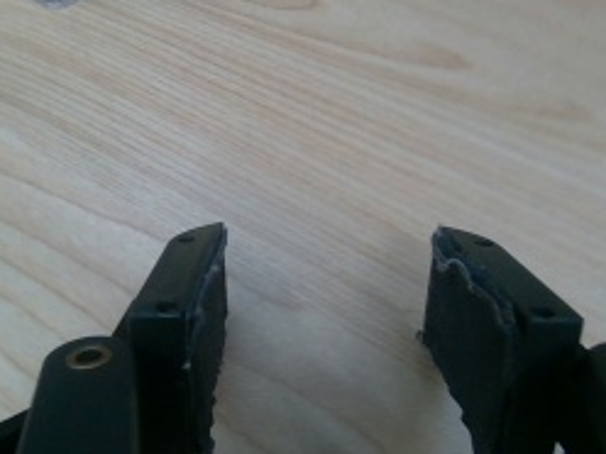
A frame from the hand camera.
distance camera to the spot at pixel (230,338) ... 109 mm
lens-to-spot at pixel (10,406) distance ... 97 mm
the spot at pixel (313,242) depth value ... 124 mm
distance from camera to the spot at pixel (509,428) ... 72 mm
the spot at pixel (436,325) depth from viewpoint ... 100 mm
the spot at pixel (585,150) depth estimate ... 149 mm
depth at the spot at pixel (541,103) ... 157 mm
